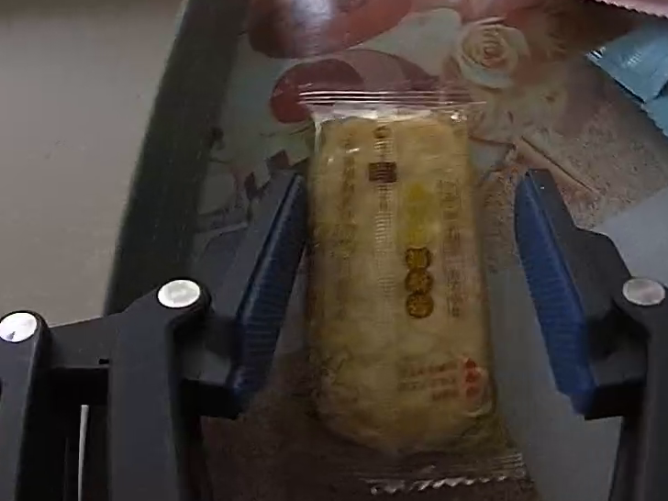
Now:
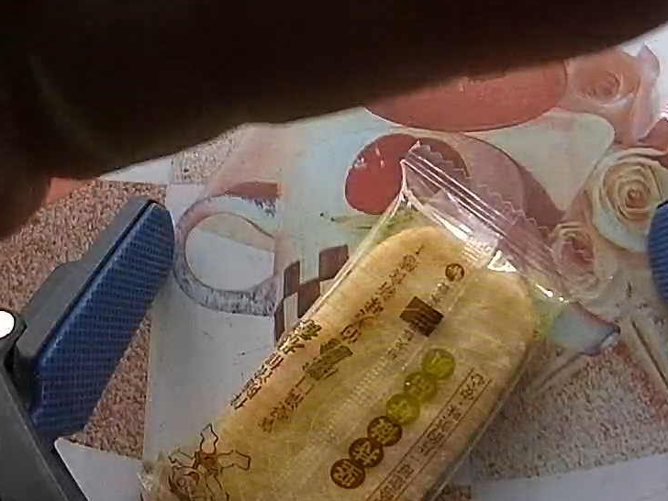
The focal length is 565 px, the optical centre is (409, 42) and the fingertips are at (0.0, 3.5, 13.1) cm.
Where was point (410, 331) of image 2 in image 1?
[382, 184]
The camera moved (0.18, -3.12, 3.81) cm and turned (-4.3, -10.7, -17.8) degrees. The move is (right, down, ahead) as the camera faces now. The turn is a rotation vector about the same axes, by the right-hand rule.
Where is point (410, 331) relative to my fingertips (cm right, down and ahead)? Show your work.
Same point in image 1: (382, 184)
Lens distortion: too large to triangulate
Estimated depth: about 8.7 cm
Right of the camera: about 0.0 cm
Down from the camera: about 4.9 cm
Offset = (right, down, depth) - fingertips = (0.0, 4.9, 8.7) - (0.0, 3.5, 13.1) = (0.0, 1.4, -4.4) cm
If I closed now, would that point be between the fingertips? maybe
